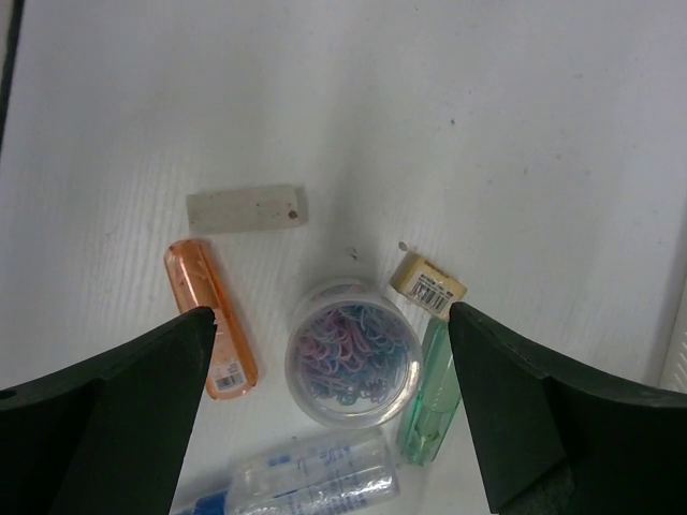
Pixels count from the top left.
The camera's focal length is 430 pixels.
Tell me whether the white block at pixel (248,207) is left or right of the small yellow labelled block at pixel (428,285) in the image.
A. right B. left
B
Down or up in the picture: which way must the small yellow labelled block at pixel (428,285) go to end up at the white block at pixel (248,207)?
A. down B. up
B
would sliding the green stick at pixel (426,402) to the right take it further from the gripper?
A. Yes B. No
A
Is the gripper located left or right of the orange translucent stick at pixel (200,275) in the camera view?
A. left B. right
B
